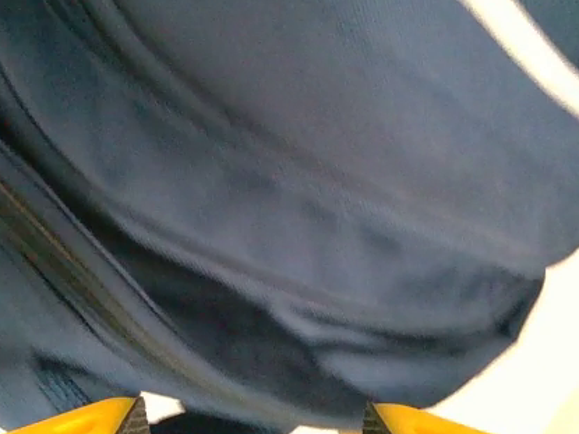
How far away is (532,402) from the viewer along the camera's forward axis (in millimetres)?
676

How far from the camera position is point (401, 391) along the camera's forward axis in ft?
0.685

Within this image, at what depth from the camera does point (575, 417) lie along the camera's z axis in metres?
0.792

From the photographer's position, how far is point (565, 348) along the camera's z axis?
68.5 centimetres

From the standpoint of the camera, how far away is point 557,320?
0.627m

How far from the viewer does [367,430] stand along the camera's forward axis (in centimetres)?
9.2

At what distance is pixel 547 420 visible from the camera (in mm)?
747
